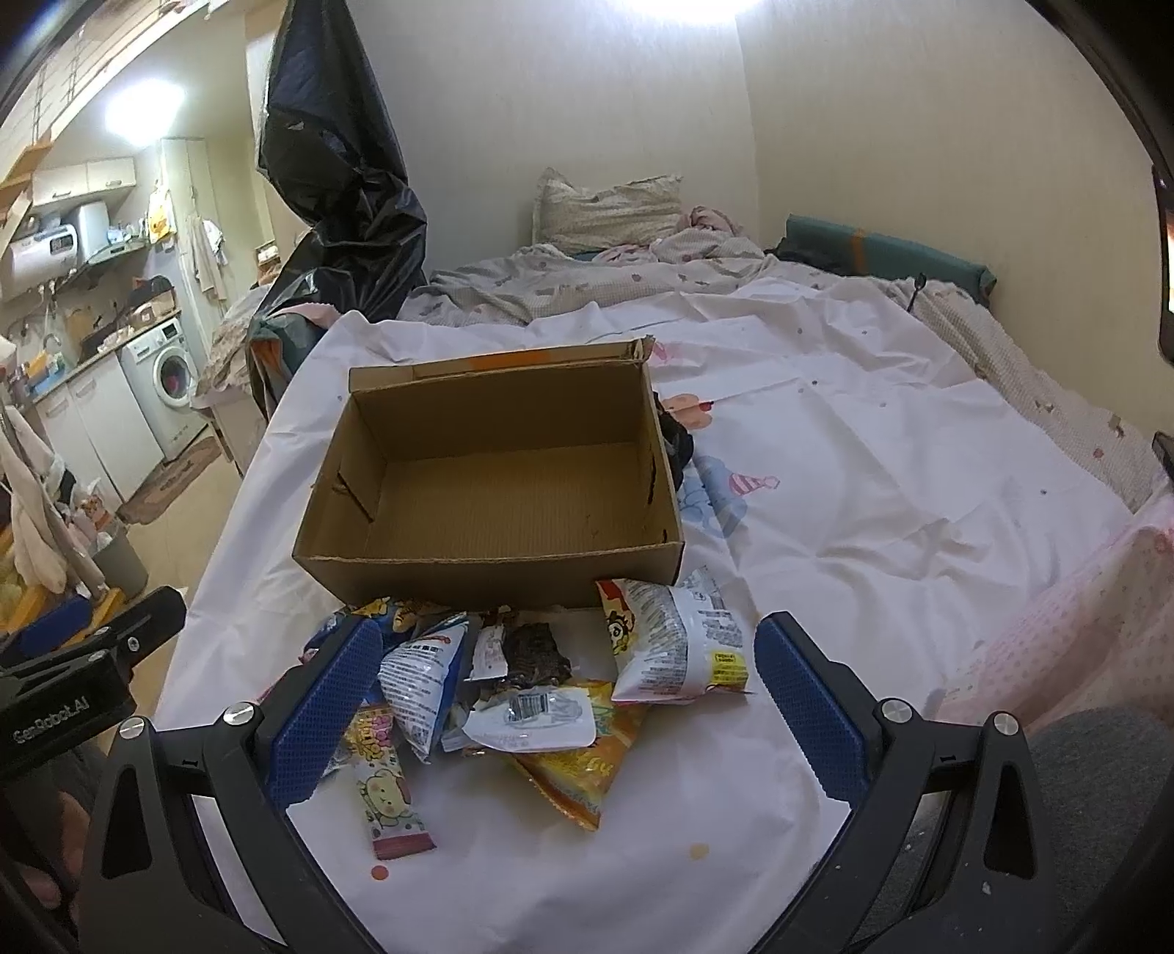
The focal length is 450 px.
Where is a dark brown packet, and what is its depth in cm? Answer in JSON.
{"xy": [536, 650], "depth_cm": 28.8}
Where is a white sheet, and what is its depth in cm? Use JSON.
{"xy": [844, 514], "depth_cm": 36.1}
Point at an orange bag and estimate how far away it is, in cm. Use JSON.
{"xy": [580, 764], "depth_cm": 20.6}
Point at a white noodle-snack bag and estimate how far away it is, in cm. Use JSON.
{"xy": [676, 639], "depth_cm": 24.6}
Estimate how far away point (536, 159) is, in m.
1.394
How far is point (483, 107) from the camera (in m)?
1.247
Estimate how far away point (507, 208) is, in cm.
148.6
